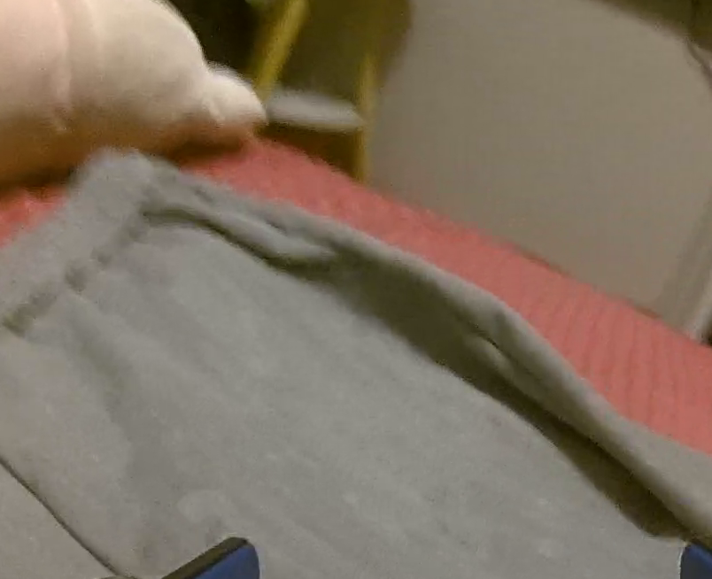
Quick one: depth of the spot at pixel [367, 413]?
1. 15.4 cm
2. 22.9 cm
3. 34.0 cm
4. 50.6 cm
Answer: 2
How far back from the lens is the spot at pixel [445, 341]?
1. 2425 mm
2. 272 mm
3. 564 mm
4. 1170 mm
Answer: 2
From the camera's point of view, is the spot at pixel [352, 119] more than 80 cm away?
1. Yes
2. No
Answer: 1
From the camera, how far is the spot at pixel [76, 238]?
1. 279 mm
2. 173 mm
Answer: 1
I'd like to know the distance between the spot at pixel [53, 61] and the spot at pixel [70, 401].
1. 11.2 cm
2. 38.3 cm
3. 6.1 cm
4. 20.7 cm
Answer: 4
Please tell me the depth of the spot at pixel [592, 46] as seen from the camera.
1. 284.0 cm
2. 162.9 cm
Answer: 2
